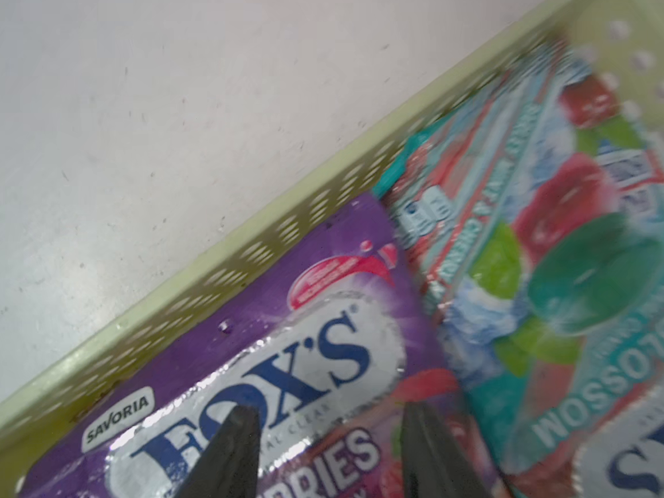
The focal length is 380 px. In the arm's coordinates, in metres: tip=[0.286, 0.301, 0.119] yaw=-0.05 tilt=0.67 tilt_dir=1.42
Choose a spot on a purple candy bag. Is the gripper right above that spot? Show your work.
Purple candy bag: at (320, 347)
Where the gripper would land: (312, 388)
Offset right in the picture ≈ 0.002 m
Offset up in the picture ≈ 0.011 m
Picture right, in the arm's axes = (cos(yaw), sin(yaw)) = (cos(-0.05), sin(-0.05)) = (0.999, -0.050)
Picture up, in the arm's axes = (-sin(yaw), cos(yaw)) = (0.050, 0.999)
Move = offset right × picture right + offset up × picture up = 0.002 × (0.999, -0.050) + 0.011 × (0.050, 0.999) = (0.003, 0.011) m
Goal = tip + move = (0.286, 0.301) + (0.003, 0.011) = (0.289, 0.312) m
Distance to move = √(0.003² + 0.011²) = 0.011 m
Lined up (within 0.02 m)? 0.011 < 0.02, so yes
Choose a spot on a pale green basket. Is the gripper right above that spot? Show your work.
Pale green basket: at (618, 20)
Where the gripper would land: (312, 388)
Offset right in the picture ≈ 0.111 m
Offset up in the picture ≈ 0.119 m
Picture right, in the arm's axes = (cos(yaw), sin(yaw)) = (cos(-0.05), sin(-0.05)) = (0.999, -0.050)
Picture up, in the arm's axes = (-sin(yaw), cos(yaw)) = (0.050, 0.999)
Move = offset right × picture right + offset up × picture up = 0.111 × (0.999, -0.050) + 0.119 × (0.050, 0.999) = (0.117, 0.113) m
Goal = tip + move = (0.286, 0.301) + (0.117, 0.113) = (0.403, 0.414) m
Distance to move = √(0.117² + 0.113²) = 0.163 m
Lined up (within 0.02 m)? 0.163 ≥ 0.02, so no
